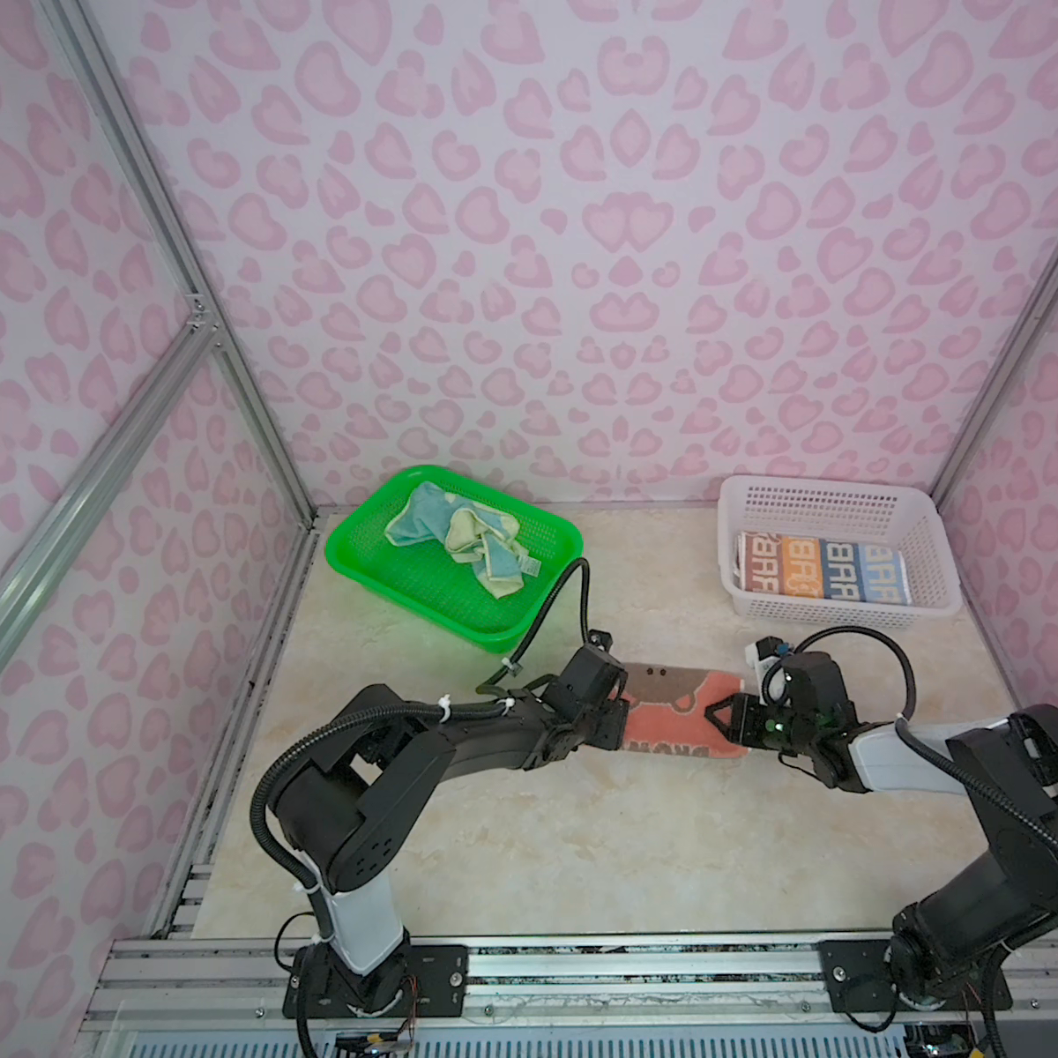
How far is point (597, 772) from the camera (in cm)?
91.0
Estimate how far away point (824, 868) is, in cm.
83.1
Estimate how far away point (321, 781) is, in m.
0.496
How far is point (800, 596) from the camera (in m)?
1.057
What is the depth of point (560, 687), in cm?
74.9
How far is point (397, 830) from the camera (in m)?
0.482
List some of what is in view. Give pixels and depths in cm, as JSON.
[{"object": "green plastic basket", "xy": [469, 552], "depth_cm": 111.8}, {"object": "orange blue patterned towel", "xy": [785, 565], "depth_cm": 109.4}, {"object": "white plastic basket", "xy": [839, 551], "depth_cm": 110.1}, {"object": "aluminium base rail", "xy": [708, 1000], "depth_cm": 73.8}]
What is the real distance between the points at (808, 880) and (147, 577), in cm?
92.0
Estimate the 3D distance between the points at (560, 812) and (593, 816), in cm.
4.5
